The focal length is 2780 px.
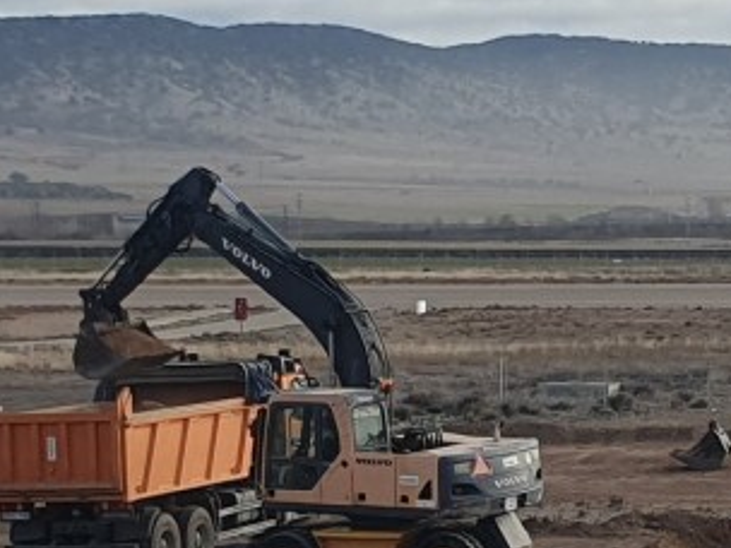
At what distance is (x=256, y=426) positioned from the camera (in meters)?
32.4

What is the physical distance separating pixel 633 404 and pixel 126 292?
18855 millimetres

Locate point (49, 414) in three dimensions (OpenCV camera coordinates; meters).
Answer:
(-3.36, 1.51, 30.17)

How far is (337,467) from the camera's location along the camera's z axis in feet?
93.9

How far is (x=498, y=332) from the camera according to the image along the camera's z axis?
238 feet

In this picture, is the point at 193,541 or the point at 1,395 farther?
the point at 1,395

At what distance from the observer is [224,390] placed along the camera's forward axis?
32527mm

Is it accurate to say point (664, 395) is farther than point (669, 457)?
Yes

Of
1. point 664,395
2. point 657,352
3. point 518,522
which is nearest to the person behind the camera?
point 518,522

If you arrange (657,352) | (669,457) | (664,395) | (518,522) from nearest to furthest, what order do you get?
(518,522) < (669,457) < (664,395) < (657,352)

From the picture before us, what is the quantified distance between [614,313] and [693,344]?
1338 cm

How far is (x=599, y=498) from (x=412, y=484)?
1082 centimetres

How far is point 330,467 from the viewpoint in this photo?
2864 centimetres

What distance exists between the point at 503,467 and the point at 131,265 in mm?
7803

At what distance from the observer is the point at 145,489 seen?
100 feet

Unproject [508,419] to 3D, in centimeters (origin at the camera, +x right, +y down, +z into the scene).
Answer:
(254, 259, 4941)

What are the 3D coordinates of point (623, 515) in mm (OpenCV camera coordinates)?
(3382, 3173, 36265)

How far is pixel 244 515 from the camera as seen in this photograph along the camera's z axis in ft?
107

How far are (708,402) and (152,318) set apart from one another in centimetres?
2780

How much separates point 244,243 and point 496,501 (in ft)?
23.1

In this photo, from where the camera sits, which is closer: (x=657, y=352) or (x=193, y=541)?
(x=193, y=541)

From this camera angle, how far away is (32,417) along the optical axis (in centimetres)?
2993

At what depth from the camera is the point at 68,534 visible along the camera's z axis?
101 ft
